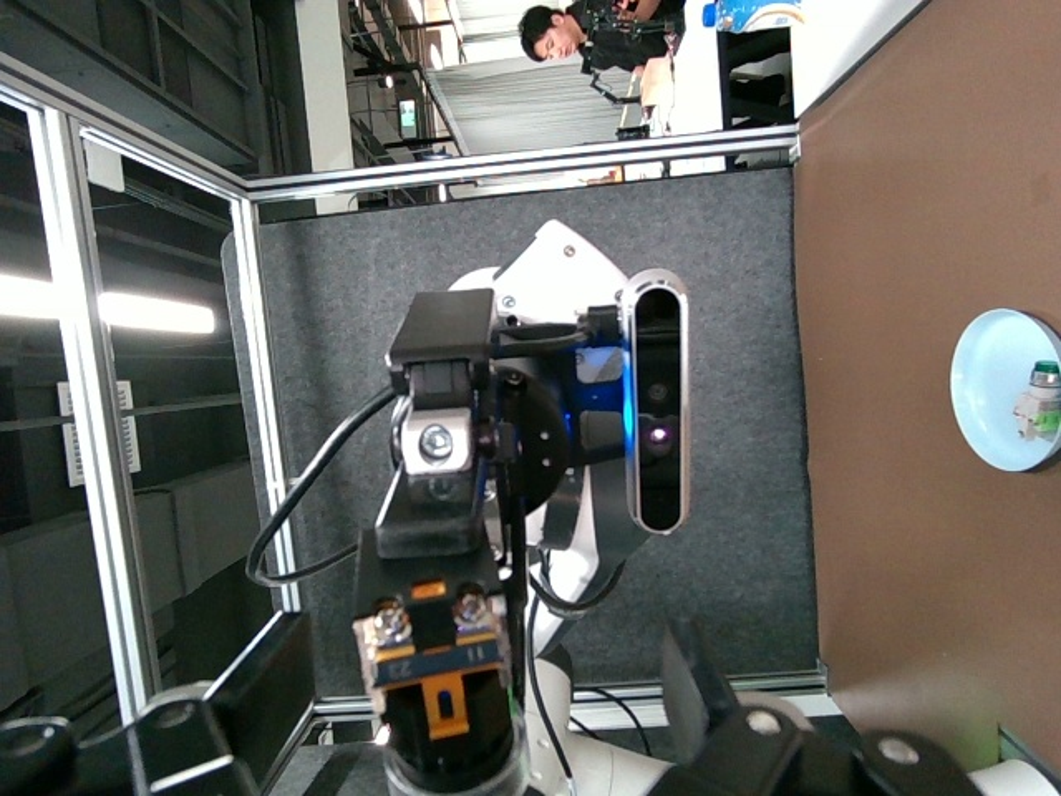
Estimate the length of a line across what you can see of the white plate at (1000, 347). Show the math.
True size ~ 18.5 cm
Edges: (1005, 309), (1005, 470)
Apparent size = 470 - 309 = 161 px
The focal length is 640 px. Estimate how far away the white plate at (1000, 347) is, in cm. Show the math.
Distance from the camera = focal length * true size / apparent size = 640 * 18.5 / 161 = 73.5 cm
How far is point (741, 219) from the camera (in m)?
1.380
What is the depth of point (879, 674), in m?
1.133
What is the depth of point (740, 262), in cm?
138.8
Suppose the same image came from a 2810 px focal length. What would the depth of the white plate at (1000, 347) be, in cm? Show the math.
Distance from the camera = focal length * true size / apparent size = 2810 * 18.5 / 161 = 322.9 cm
